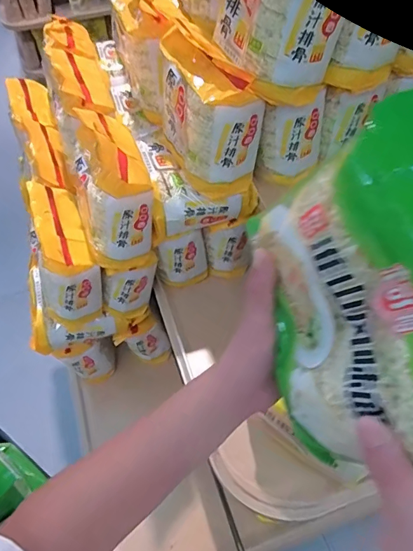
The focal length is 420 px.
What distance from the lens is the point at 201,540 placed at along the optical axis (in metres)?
0.810

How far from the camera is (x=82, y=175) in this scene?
655 millimetres

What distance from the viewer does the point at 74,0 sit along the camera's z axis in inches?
77.86

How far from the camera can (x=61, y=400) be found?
2381mm

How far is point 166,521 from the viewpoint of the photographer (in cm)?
84.3

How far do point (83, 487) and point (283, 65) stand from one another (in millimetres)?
506

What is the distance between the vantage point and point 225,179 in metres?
0.637

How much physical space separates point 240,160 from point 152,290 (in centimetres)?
33.5

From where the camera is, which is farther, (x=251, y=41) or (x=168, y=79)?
(x=168, y=79)

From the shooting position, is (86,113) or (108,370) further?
(108,370)

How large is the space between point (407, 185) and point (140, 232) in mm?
498

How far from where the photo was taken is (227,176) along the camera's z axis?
63.4cm

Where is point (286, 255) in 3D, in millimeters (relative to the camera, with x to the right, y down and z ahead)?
(59, -15, 313)

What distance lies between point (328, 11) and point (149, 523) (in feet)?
2.966

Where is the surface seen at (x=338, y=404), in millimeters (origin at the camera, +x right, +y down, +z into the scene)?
(89, 87, 286)

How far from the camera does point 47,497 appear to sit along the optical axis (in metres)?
0.386

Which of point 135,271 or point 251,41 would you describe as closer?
point 251,41

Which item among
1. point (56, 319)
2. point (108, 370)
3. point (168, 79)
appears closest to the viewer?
point (168, 79)

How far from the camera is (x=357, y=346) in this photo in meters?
0.266

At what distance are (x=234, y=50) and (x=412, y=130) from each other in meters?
0.413

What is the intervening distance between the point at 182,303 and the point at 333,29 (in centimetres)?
54.6

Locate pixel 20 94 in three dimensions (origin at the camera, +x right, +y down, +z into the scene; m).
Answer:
(-0.412, -0.401, 0.942)

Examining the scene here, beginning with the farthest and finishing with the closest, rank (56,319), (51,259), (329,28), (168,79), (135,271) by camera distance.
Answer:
(56,319)
(135,271)
(51,259)
(168,79)
(329,28)
